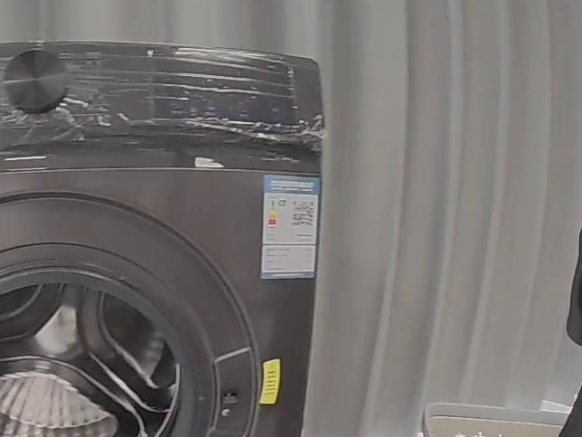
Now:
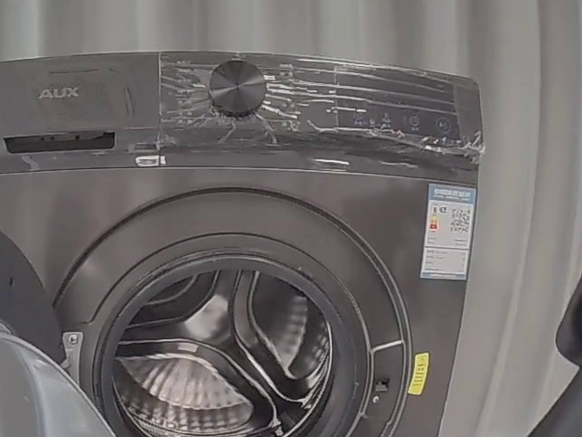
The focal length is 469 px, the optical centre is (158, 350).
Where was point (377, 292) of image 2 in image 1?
[214, 297]
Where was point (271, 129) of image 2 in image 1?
[77, 125]
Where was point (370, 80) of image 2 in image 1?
[192, 65]
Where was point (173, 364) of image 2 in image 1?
[26, 382]
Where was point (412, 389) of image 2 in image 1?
[265, 398]
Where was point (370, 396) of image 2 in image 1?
[219, 409]
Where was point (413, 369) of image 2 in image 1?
[263, 378]
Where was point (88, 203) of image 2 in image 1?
out of view
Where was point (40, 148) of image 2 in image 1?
out of view
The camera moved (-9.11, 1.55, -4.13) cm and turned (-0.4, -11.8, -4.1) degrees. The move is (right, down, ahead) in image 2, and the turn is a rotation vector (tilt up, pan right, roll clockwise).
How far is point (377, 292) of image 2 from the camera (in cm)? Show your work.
Same point in image 1: (214, 297)
Lens distortion: too large to triangulate
Estimated depth ≈ 51.5 cm
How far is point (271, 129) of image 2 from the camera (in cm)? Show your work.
Same point in image 1: (77, 125)
Lens distortion: too large to triangulate
Estimated depth ≈ 44.8 cm
